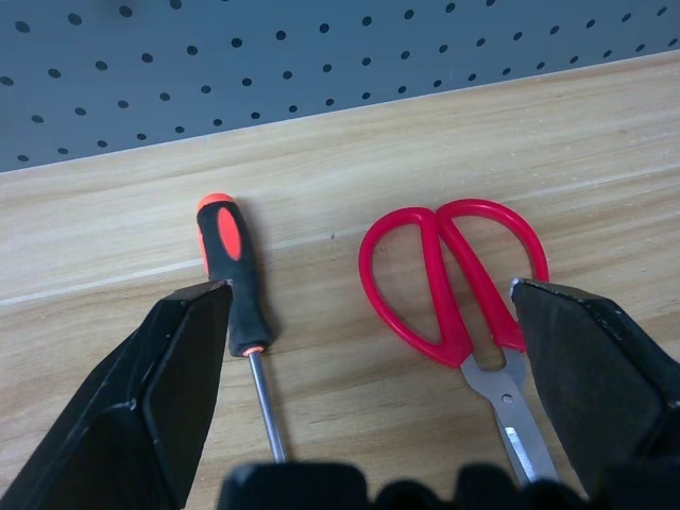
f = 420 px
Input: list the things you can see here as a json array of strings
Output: ["screwdriver", "scissors", "wooden surface", "grey-blue dotted panel", "black gripper fingers"]
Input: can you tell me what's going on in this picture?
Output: a black gripper is held over a light wooden surface where a screwdriver and a pair of red-handled scissors are lying, with a grey-blue dotted panel behind them.
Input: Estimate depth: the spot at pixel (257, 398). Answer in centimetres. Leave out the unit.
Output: 17.9
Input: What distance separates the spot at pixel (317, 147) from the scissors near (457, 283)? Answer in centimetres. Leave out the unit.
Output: 12.0
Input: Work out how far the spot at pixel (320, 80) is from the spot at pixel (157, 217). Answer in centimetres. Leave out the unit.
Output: 12.6
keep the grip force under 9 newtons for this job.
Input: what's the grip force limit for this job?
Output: 9 newtons
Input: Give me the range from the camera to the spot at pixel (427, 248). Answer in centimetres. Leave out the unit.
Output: 20.6
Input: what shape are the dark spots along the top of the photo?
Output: small and round
